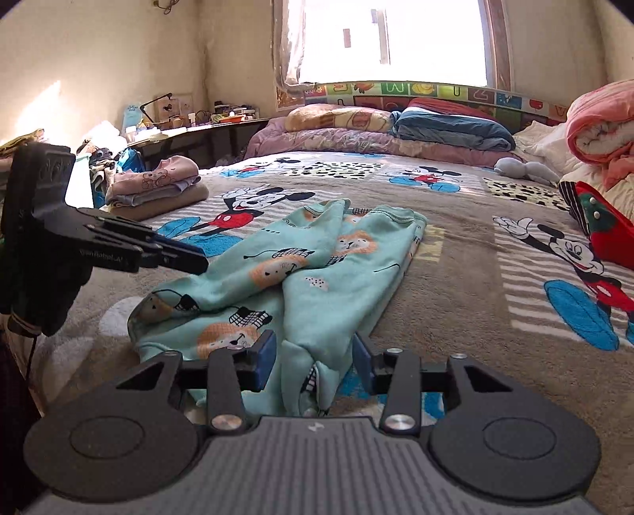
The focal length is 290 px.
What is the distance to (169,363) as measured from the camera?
76 mm

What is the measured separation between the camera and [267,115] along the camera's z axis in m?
2.023

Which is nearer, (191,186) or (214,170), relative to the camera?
(191,186)

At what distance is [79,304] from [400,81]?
72.67 inches

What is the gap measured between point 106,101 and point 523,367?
2297 millimetres

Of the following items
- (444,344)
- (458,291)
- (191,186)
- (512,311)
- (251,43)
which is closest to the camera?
(444,344)

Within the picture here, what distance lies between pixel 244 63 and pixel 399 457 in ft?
8.258

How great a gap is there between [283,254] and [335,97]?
1760mm

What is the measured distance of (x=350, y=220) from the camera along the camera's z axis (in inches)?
17.64

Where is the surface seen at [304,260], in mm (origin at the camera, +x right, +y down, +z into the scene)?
(-9, -7, 294)

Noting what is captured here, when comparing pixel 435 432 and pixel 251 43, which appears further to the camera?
pixel 251 43

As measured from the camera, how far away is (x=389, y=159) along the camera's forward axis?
3.603ft

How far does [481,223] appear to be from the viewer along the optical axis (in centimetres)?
44.0

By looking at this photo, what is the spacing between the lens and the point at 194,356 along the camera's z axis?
0.210m

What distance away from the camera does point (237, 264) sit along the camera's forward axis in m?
0.304

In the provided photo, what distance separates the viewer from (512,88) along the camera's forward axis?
47.40 inches

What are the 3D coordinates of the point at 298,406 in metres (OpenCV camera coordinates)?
(-0.009, 0.079, 0.154)

